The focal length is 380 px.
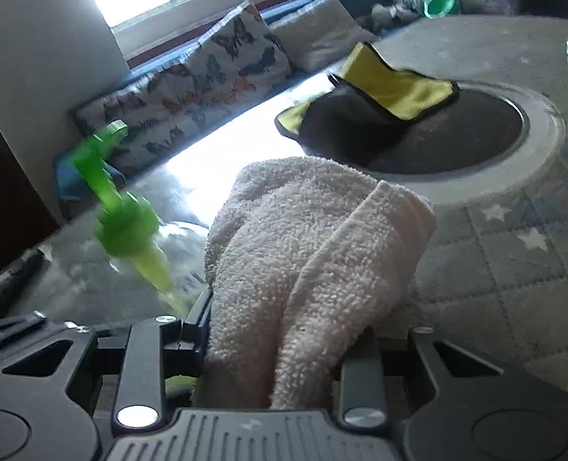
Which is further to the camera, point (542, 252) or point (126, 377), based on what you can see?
point (542, 252)

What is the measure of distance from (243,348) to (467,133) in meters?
0.382

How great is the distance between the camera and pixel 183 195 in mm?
478

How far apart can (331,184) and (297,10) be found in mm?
2451

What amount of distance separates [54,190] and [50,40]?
79.7 centimetres

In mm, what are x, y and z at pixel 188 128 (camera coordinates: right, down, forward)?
(-441, -473, 1706)

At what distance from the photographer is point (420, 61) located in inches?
23.98

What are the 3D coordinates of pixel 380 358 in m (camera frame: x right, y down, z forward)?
(0.021, 0.027, 0.078)

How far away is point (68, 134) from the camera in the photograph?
172.5 cm

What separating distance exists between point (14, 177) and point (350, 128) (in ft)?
6.366

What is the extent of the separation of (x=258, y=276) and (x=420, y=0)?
2.709m

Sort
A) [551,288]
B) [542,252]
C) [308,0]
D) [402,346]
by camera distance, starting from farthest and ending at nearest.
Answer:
[308,0] → [542,252] → [551,288] → [402,346]

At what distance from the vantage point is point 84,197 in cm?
114.6

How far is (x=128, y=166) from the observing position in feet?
5.178

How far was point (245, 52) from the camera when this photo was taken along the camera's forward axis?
6.266ft

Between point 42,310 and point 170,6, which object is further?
point 170,6

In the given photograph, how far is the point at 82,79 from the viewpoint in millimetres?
1682

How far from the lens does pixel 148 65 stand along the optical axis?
192.1 centimetres

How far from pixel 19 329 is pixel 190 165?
1.311 feet

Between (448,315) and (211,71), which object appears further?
(211,71)

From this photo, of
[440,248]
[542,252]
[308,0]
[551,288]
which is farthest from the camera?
[308,0]

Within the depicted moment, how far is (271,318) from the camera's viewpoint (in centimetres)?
10.0

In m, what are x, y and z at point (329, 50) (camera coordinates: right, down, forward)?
(0.272, -1.009, 2.001)
